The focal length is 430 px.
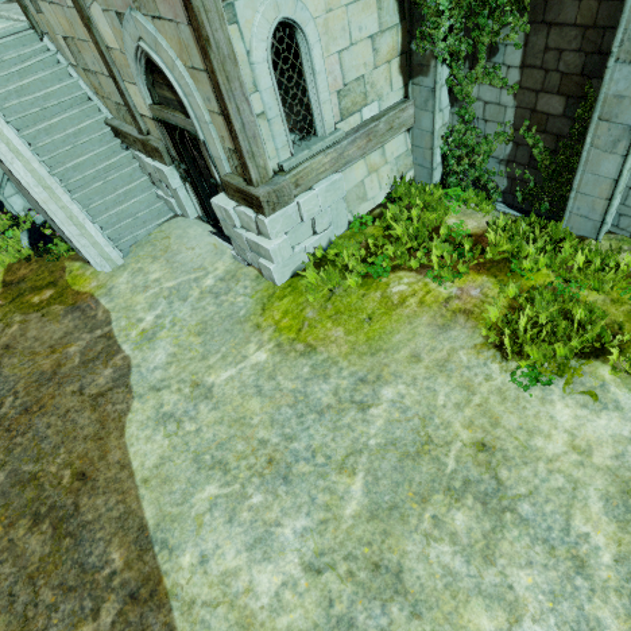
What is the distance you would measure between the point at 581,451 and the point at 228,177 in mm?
7187

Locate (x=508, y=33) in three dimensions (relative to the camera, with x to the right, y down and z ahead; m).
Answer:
(3.31, -4.73, 7.51)

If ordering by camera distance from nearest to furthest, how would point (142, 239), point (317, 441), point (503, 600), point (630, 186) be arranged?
1. point (503, 600)
2. point (317, 441)
3. point (630, 186)
4. point (142, 239)

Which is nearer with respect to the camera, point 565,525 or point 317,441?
point 565,525

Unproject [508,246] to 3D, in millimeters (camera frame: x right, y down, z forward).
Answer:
(3319, -1158, 7214)

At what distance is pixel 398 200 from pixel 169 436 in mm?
6240

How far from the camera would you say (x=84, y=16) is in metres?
9.02

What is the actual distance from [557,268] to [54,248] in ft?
38.0

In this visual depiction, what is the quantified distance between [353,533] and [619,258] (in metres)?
6.27

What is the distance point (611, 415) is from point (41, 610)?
776 cm

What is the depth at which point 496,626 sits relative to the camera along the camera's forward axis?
4.13m

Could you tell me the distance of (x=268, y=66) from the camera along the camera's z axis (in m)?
7.07

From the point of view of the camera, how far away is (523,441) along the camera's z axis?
211 inches

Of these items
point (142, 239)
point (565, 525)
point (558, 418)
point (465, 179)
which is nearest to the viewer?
point (565, 525)

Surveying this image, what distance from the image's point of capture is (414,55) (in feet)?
28.2

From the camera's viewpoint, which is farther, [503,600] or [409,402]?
[409,402]

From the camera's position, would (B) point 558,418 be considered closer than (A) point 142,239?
Yes

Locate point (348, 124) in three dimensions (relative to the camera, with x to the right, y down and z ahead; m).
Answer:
(0.68, -3.60, 8.62)

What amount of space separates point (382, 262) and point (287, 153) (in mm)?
2521

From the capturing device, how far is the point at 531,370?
594cm

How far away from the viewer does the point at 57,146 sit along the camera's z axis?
37.4 feet

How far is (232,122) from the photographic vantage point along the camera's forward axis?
7.03m

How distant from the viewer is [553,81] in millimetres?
7274
